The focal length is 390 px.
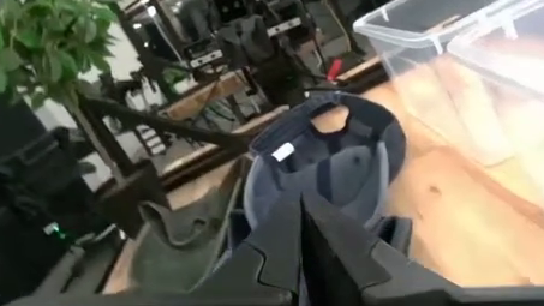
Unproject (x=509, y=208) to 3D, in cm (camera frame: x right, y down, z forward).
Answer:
(19.6, 4.6, 32.2)

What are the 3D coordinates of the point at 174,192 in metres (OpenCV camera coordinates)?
(-0.193, 0.079, 0.775)

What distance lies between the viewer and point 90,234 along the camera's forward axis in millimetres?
830

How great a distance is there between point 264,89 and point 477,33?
18.73 inches

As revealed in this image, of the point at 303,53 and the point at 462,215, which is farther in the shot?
the point at 303,53

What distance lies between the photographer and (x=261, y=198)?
0.414 m

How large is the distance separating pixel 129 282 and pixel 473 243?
39.6 centimetres

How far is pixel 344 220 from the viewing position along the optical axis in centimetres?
8.6

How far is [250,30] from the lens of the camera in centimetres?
54.7

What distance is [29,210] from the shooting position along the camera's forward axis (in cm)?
77.1

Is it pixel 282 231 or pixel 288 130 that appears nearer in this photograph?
pixel 282 231

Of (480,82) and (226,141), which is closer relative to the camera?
(480,82)

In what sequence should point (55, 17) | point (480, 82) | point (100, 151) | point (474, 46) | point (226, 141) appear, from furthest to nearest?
point (226, 141), point (100, 151), point (55, 17), point (480, 82), point (474, 46)

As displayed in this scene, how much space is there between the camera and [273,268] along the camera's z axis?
0.211 ft

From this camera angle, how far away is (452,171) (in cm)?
40.3

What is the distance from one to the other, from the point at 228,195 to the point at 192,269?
4.87 inches

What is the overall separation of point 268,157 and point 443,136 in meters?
0.216

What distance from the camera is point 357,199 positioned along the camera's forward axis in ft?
1.398

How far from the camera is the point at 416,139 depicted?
19.54 inches

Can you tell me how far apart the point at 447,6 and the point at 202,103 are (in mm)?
1383

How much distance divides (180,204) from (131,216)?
0.312 feet

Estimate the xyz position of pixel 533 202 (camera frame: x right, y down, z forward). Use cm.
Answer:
(21.2, 4.0, 31.5)

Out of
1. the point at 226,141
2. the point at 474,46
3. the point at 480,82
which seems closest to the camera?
the point at 474,46
